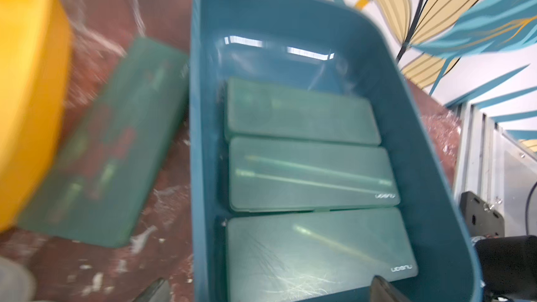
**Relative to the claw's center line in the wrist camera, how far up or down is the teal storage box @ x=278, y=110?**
up 30 mm

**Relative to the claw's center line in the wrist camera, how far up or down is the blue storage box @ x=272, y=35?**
up 108 mm

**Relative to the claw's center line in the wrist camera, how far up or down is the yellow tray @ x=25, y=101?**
up 62 mm

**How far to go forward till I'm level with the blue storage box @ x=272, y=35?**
291 mm

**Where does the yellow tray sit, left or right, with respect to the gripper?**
left

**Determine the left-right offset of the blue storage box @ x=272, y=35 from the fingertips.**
right 6 mm

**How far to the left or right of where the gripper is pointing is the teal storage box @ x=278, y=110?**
right 12 mm

